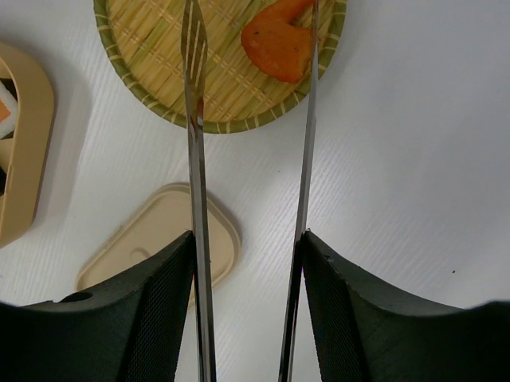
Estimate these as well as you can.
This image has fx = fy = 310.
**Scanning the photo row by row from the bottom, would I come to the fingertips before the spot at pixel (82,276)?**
no

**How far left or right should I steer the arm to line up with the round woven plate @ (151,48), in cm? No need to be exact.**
7 cm left

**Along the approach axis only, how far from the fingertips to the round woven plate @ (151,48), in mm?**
roughly 156 mm

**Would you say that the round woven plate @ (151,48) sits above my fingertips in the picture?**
yes

